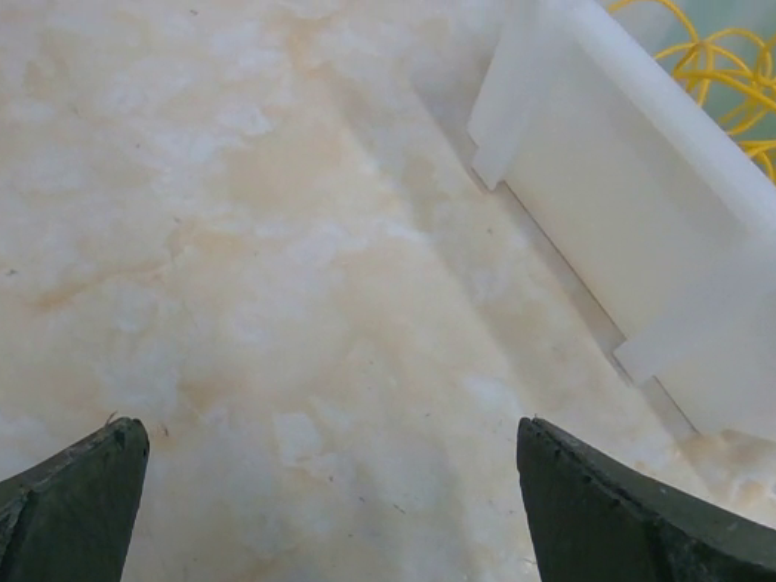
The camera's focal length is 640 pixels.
### Hey, is the white bin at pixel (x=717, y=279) within 6.3 cm of your fingertips right now? (Y/N)
N

